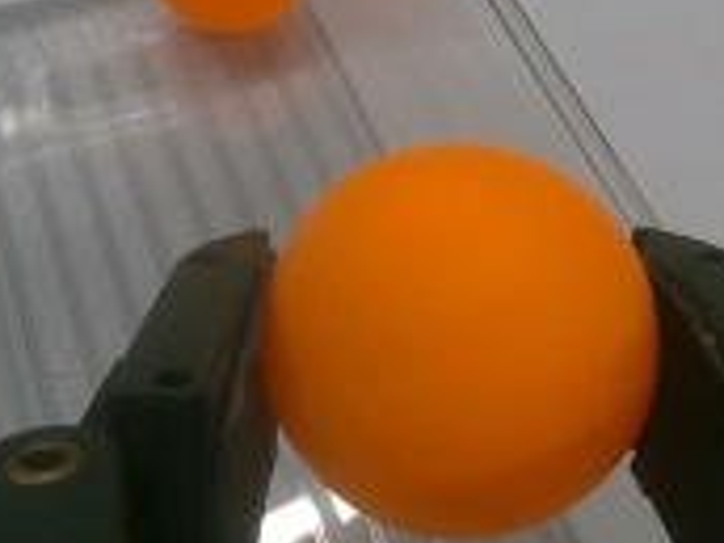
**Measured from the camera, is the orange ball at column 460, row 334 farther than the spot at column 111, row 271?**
no

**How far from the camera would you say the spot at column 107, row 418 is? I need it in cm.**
about 7.2 cm

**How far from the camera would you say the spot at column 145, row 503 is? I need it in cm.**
about 7.3 cm

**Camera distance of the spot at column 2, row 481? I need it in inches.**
about 2.6 in

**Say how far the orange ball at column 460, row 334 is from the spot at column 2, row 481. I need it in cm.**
about 3.5 cm

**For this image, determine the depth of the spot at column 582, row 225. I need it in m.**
about 0.077 m

